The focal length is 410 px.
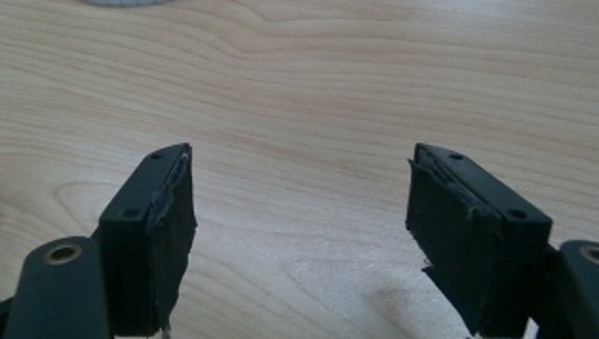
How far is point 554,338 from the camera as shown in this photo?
2.71 inches

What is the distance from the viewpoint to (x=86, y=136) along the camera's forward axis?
6.90 inches

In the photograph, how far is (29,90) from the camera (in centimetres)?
19.4

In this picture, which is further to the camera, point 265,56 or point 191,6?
point 191,6

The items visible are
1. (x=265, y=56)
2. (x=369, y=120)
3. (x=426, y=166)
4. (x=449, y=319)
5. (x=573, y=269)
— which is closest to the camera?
(x=573, y=269)

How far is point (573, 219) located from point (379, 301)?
2.80 inches

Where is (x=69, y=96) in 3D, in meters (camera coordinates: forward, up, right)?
(0.190, 0.035, -0.112)

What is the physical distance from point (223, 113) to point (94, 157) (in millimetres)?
58

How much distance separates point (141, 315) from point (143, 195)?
0.021m

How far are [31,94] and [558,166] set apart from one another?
9.09 inches

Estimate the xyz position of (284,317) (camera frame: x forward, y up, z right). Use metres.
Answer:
(0.132, -0.046, -0.005)

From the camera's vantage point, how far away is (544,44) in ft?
0.618

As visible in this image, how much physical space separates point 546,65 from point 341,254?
0.123 m

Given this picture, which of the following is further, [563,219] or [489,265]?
[563,219]

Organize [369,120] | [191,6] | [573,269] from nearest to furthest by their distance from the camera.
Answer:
[573,269] < [369,120] < [191,6]

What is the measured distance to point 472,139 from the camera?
164 millimetres

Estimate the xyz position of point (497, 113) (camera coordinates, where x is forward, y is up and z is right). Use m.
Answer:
(0.170, 0.023, 0.078)

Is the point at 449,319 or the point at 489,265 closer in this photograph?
the point at 489,265

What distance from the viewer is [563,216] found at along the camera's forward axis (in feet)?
0.478

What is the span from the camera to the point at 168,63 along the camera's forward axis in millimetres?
198

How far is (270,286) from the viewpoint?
13.7cm

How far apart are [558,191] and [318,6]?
13.7 centimetres

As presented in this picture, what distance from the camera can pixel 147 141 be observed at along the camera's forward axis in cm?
17.2
